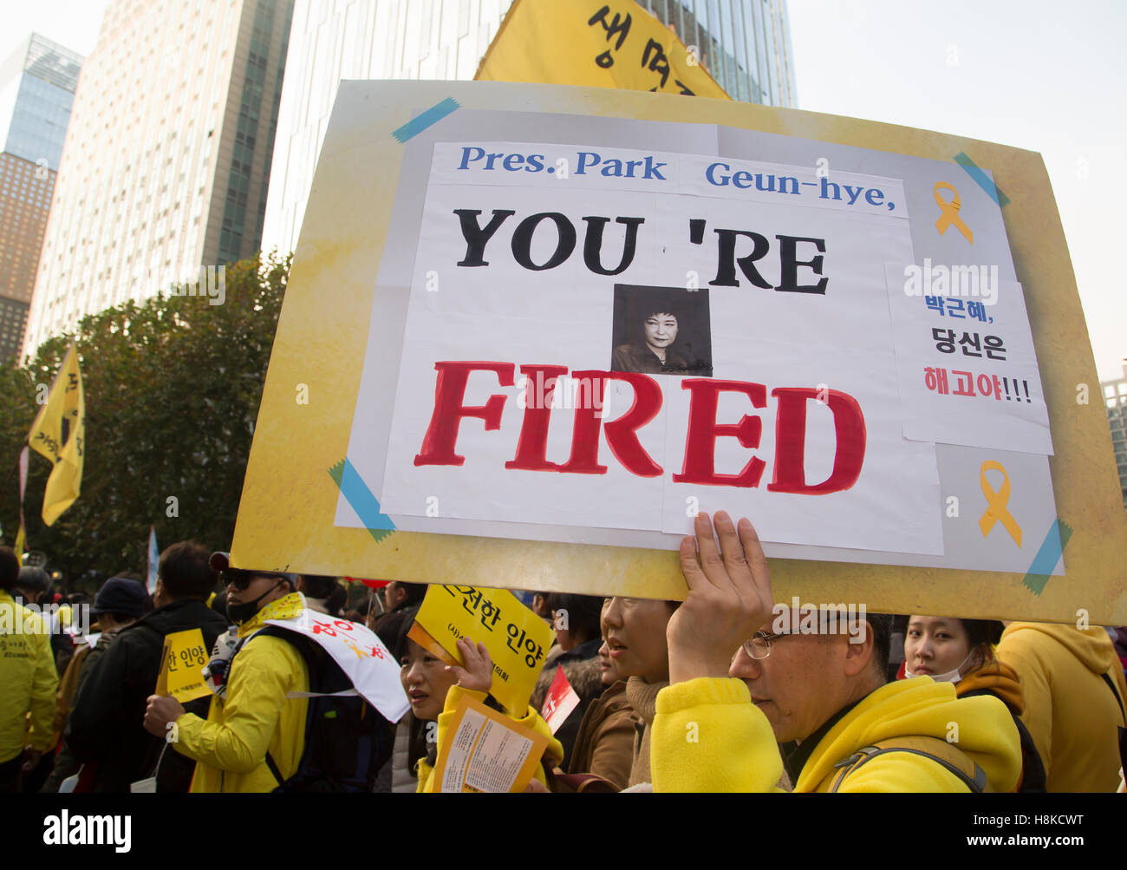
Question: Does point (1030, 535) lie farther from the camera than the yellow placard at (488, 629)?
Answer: no

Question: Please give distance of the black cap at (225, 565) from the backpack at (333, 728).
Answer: 0.49 m

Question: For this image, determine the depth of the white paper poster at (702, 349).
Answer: 1.11 m

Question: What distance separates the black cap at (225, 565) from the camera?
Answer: 2.02 m

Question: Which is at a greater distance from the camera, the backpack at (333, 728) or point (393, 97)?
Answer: the backpack at (333, 728)

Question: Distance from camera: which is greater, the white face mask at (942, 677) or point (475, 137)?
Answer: the white face mask at (942, 677)

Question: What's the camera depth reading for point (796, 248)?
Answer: 1.18 m

